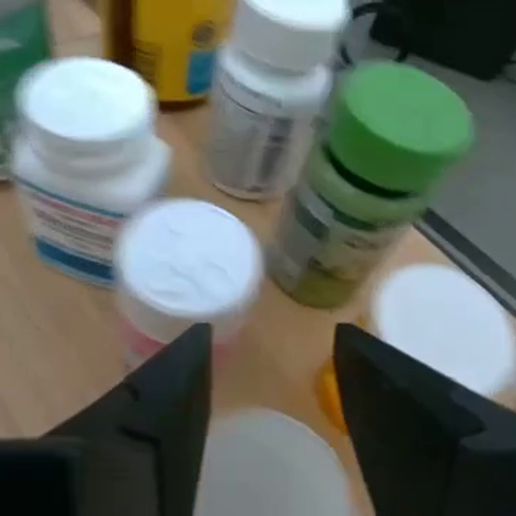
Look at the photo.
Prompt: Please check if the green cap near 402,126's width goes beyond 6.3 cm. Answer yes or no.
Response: no

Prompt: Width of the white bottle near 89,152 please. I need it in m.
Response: 0.052 m

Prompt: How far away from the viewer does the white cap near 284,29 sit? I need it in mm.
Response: 170 mm

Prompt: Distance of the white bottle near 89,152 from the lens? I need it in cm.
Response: 14.0 cm

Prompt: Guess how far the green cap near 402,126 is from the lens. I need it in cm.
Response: 14.0 cm

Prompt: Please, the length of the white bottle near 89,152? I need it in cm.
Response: 8.5 cm

